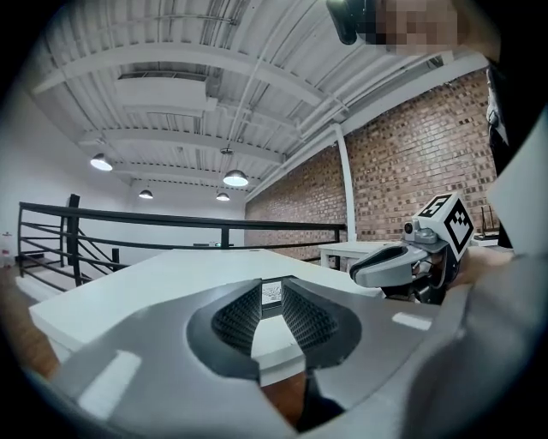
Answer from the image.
Q: Is it the spot at [351, 159] or the spot at [175, 169] that's farther from the camera?
A: the spot at [175, 169]
Q: I need to know: is the spot at [313, 159] over 400 centimetres from the camera? Return a boolean.
A: false
Q: Distance from camera to the spot at [181, 157] minus distance to the spot at [388, 180]: what is it? No need to be exact. Don't use digits.
A: two hundred six centimetres
